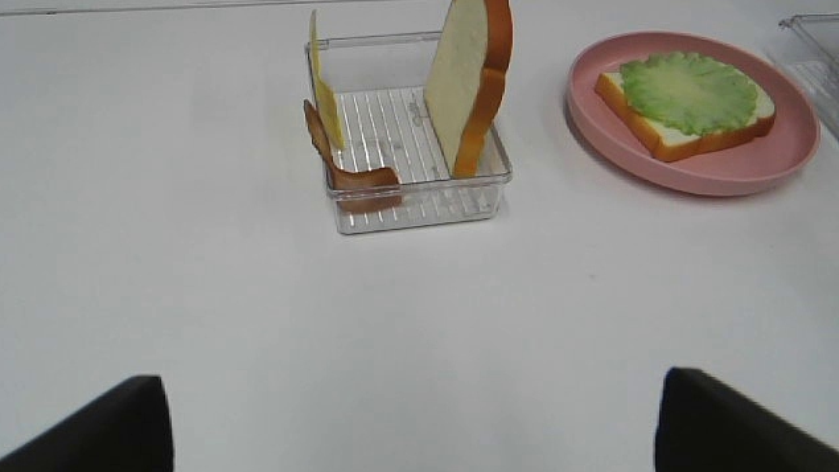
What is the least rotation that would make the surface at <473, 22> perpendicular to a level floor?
Approximately 9°.

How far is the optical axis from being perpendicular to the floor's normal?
Approximately 48°.

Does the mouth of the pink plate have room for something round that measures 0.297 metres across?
Nope.

